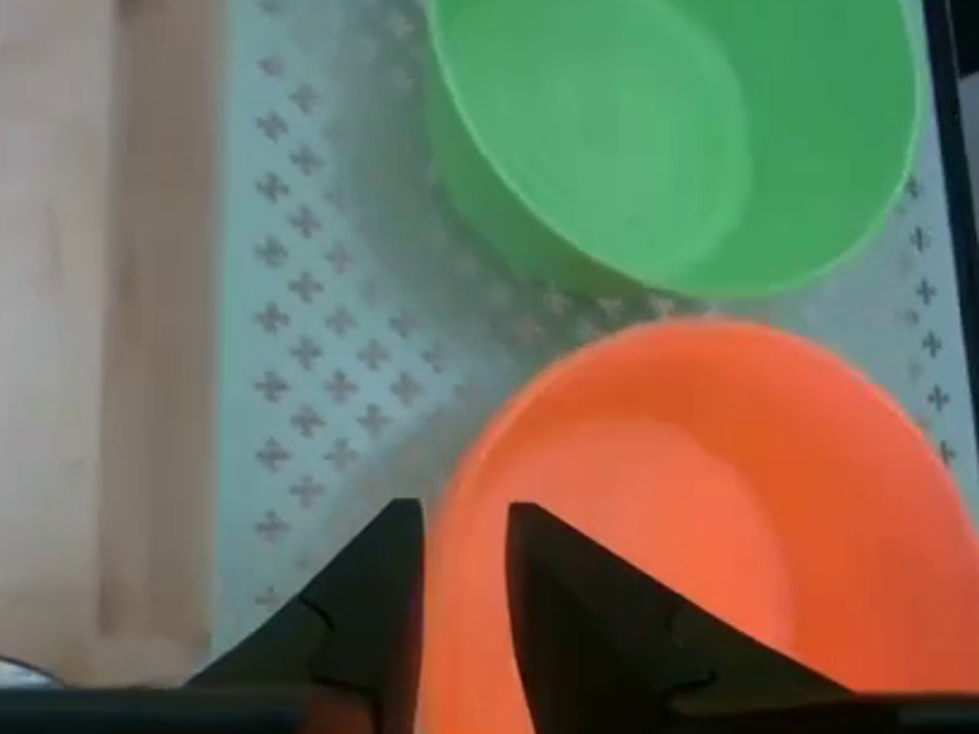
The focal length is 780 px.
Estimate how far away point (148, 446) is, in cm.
29.7
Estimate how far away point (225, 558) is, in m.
0.168
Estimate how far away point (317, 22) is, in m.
0.192
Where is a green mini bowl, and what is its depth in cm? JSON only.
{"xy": [670, 103], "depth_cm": 20.4}
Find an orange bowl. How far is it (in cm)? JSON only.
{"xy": [699, 439], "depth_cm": 17.3}
